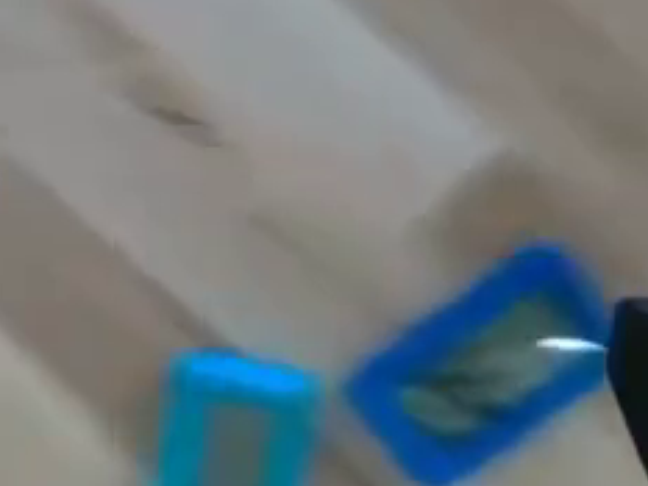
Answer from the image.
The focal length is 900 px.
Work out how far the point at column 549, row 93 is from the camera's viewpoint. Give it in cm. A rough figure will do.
The z-distance from the camera to the point at column 549, row 93 is 23 centimetres.
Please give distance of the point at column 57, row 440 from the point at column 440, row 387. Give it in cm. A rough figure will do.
Taking depth into account, the point at column 57, row 440 and the point at column 440, row 387 are 11 centimetres apart.
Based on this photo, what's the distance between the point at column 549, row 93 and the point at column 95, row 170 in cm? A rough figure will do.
The distance from the point at column 549, row 93 to the point at column 95, row 170 is 12 centimetres.
